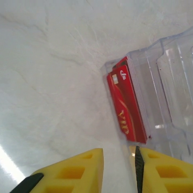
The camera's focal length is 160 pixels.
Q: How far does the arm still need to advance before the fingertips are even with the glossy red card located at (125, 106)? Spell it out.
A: Eighty-seven millimetres
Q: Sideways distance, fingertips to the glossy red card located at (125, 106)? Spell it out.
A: Seven millimetres right
